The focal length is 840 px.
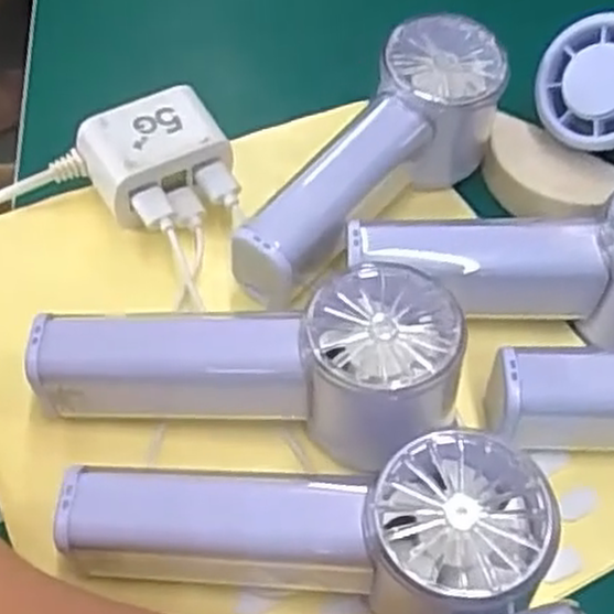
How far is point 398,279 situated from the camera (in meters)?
0.302

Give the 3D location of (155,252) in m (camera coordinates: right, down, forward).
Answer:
(-0.067, -0.024, 0.371)

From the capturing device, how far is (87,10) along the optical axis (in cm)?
128.8

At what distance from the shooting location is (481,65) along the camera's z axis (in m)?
0.375

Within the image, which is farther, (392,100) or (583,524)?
(392,100)

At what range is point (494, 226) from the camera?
0.339 metres

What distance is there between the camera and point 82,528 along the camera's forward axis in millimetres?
260

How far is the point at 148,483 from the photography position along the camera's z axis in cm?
26.7

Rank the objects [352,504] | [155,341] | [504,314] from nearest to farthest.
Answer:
[352,504]
[155,341]
[504,314]

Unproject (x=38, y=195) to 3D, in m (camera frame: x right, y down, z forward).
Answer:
(-0.121, -0.050, 0.376)

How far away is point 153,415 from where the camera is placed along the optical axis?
0.314 metres

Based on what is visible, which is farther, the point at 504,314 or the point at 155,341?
the point at 504,314

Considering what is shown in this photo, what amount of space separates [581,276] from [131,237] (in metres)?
0.192

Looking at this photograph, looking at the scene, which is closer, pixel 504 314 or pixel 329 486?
pixel 329 486

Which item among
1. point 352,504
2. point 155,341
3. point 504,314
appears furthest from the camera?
point 504,314

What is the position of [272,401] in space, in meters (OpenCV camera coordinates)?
(-0.013, 0.035, 0.309)

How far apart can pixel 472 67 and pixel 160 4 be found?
1.026 m

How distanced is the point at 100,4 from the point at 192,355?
3.674 feet

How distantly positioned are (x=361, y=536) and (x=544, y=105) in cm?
23.0

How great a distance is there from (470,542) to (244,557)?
7.0 cm

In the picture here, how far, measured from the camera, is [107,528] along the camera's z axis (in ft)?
0.854

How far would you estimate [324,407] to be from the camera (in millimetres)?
306

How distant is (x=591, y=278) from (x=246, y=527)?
0.172 meters
